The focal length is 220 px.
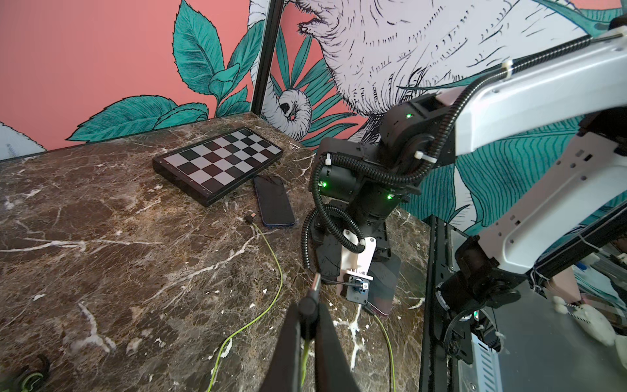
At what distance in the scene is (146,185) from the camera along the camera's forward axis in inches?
16.35

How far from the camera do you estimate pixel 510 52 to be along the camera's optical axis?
19.12 inches

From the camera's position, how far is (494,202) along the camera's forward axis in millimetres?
612

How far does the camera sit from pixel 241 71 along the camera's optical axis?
2.430 ft

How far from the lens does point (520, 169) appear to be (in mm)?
558

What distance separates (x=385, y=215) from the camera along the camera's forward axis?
300mm

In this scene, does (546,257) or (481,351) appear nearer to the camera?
(481,351)

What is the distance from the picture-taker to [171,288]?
0.304 m

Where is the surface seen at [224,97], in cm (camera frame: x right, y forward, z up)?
(-28.0, 73.9, 28.9)

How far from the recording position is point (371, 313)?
1.241ft

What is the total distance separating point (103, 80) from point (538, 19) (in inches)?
35.17

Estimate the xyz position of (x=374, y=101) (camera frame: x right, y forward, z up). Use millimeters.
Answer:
(199, 666, 251)

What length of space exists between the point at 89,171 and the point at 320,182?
42.6 cm

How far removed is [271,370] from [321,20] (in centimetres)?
79.7

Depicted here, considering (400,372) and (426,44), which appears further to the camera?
(426,44)

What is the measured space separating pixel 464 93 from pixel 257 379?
0.374 m

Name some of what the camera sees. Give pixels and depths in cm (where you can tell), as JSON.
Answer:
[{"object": "blue-edged phone", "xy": [274, 200], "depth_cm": 49.8}, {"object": "yellow-green earphone cord", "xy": [280, 286]}, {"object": "loose plug", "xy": [250, 217], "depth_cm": 43.7}]

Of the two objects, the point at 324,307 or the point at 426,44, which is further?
the point at 426,44
